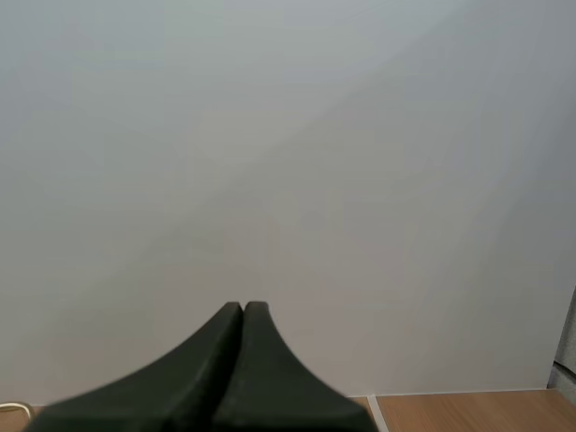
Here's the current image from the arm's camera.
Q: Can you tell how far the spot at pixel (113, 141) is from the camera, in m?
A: 0.379 m
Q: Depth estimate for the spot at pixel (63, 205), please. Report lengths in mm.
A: 399 mm
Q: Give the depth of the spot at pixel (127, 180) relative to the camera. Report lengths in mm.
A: 394 mm
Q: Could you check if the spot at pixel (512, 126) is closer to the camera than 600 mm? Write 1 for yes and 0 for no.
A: 1
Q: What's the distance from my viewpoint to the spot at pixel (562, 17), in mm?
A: 362 mm
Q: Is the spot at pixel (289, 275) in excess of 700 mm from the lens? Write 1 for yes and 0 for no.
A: 0
